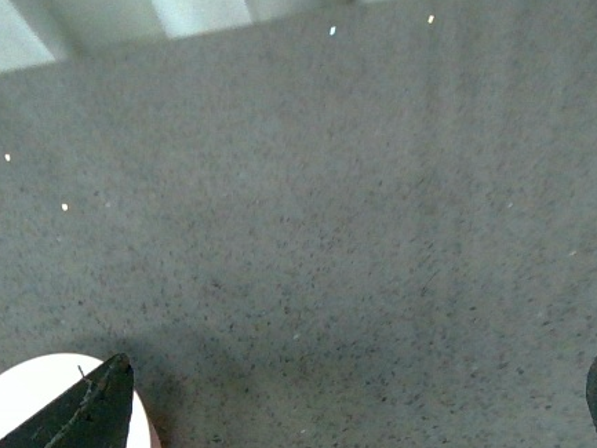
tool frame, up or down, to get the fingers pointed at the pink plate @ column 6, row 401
down
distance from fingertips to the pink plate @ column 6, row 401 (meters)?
0.263m
